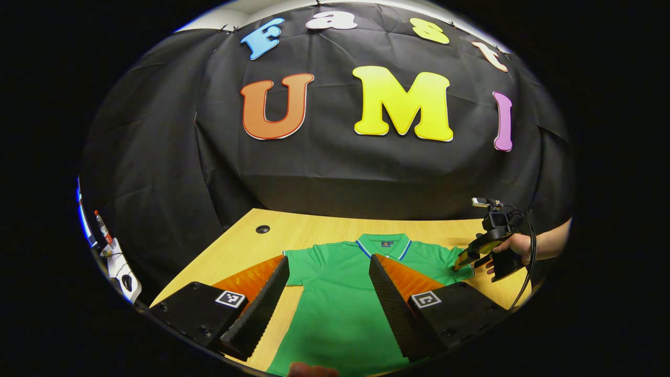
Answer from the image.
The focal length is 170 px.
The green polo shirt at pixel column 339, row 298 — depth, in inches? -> about 10.9 in
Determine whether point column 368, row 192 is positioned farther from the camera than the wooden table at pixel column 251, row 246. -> yes
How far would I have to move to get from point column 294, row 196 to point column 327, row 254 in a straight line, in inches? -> about 11.4 in
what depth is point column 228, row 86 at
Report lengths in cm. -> about 46.9 cm
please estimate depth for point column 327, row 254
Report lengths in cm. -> about 42.4 cm
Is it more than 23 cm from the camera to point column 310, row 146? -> yes
